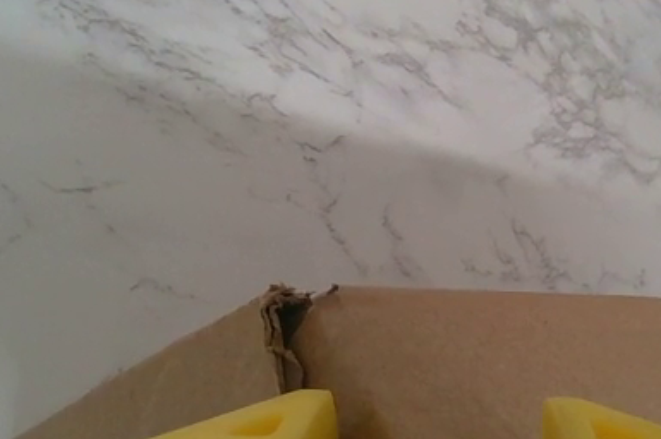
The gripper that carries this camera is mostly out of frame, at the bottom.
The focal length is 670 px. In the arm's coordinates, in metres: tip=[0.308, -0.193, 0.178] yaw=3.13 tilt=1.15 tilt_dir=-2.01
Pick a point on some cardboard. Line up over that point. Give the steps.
Cardboard: at (438, 378)
Where the gripper would land: (437, 429)
Gap right in the picture ≈ 0.004 m
Gap up in the picture ≈ 0.008 m
Picture right, in the arm's axes = (cos(yaw), sin(yaw)) = (cos(3.13), sin(3.13)) = (-1.000, 0.012)
Picture up, in the arm's axes = (-sin(yaw), cos(yaw)) = (-0.012, -1.000)
Move = gap right × picture right + gap up × picture up = 0.004 × (-1.000, 0.012) + 0.008 × (-0.012, -1.000) = (-0.004, -0.008) m
Target = tip + move = (0.308, -0.193) + (-0.004, -0.008) = (0.304, -0.201) m
Length of the move = √((-0.004)² + (-0.008)²) = 0.009 m
Lined up before moving (within 0.02 m)? 0.009 < 0.02, so yes
